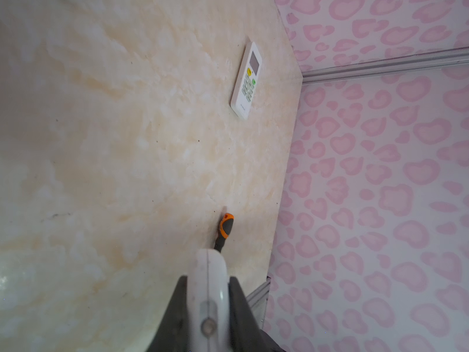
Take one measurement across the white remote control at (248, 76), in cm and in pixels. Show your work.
Actual size ~ 13.6 cm
Opposite edges: (238, 115), (257, 48)
Size in the image = sqrt((257 - 238)**2 + (115 - 48)**2) = 70 px
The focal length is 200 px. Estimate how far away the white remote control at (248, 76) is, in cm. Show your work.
Distance = focal length * actual size / size in the image = 200 * 13.6 / 70 = 38.9 cm
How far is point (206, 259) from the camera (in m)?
0.080
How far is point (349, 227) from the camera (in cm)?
63.9
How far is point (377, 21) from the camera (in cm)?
49.7
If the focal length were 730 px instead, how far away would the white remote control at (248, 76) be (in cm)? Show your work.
Distance = focal length * actual size / size in the image = 730 * 13.6 / 70 = 141.8 cm
